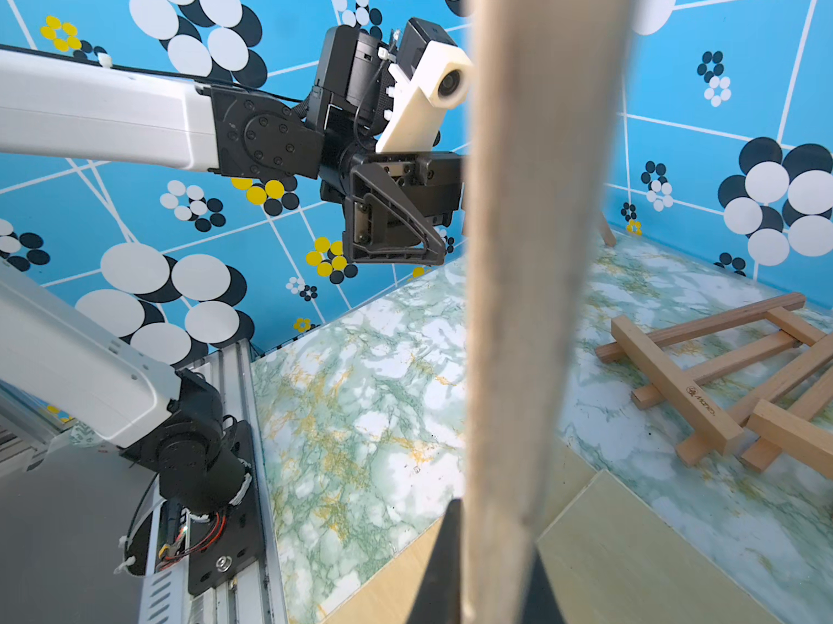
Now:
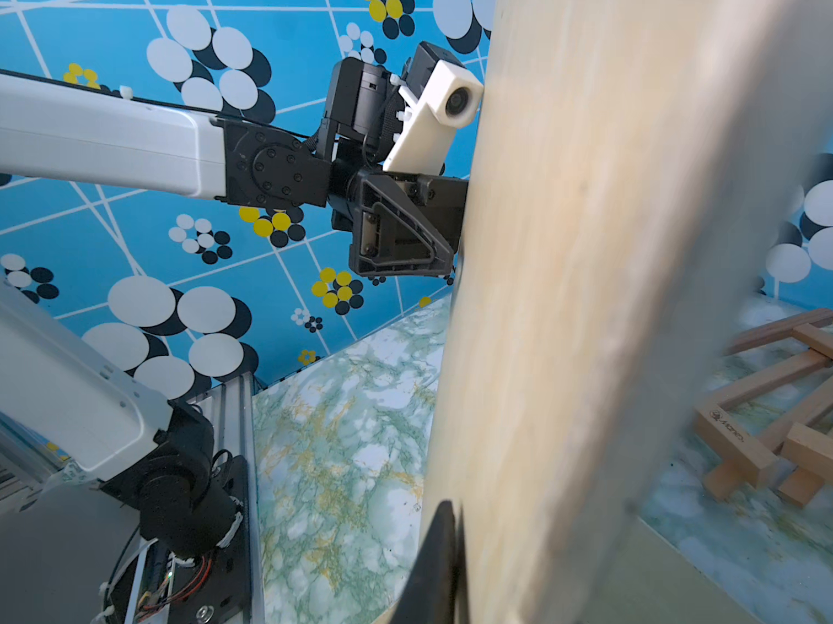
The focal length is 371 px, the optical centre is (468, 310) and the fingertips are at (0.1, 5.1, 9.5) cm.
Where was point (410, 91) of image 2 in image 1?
[401, 69]
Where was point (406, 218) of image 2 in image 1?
[397, 209]
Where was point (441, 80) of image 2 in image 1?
[433, 64]
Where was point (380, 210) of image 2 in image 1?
[371, 200]
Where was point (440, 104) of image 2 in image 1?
[433, 88]
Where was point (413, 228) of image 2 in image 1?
[404, 219]
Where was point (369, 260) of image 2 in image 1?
[363, 248]
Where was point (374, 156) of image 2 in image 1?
[367, 130]
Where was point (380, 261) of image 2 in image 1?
[374, 249]
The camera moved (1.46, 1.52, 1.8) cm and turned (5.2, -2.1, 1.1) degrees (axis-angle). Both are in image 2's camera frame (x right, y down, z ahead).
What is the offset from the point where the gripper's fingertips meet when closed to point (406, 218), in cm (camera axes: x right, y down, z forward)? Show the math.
Same point in image 1: (397, 209)
Lens distortion: small
Without the rotation = (397, 209) rotated by (-5.2, 2.1, -1.1) degrees = (411, 246)
Shift in y = 246 - 218 = 28 px
Pixels from centre = 246 - 310 = -64 px
Depth = (focal length * move down - pixels from centre * move ahead) / shift = (371 * 1.52 - (-64) * 1.8) / 28 = (563.92 - (-115.2)) / 28 = 679.12 / 28 = 24.3 cm
Right of the camera: about -4.0 cm
Down from the camera: about -5.6 cm
Offset = (right, down, depth) - fingertips = (-4.0, -5.6, 24.3) - (0.1, 5.1, 9.5) = (-4.1, -10.7, 14.8) cm
Would the fingertips close on that exact spot? no
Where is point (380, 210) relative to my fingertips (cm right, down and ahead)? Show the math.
Same point in image 1: (371, 200)
Lens distortion: small
Without the rotation = (371, 200) rotated by (-5.2, 2.1, -1.1) degrees = (386, 238)
Shift in y = 238 - 210 = 28 px
Pixels from centre = 238 - 310 = -72 px
Depth = (focal length * move down - pixels from centre * move ahead) / shift = (371 * 1.52 - (-72) * 1.8) / 28 = (563.92 - (-129.6)) / 28 = 693.52 / 28 = 24.8 cm
Right of the camera: about -5.9 cm
Down from the camera: about -6.3 cm
Offset = (right, down, depth) - fingertips = (-5.9, -6.3, 24.8) - (0.1, 5.1, 9.5) = (-6.0, -11.4, 15.3) cm
Would the fingertips close on that exact spot? no
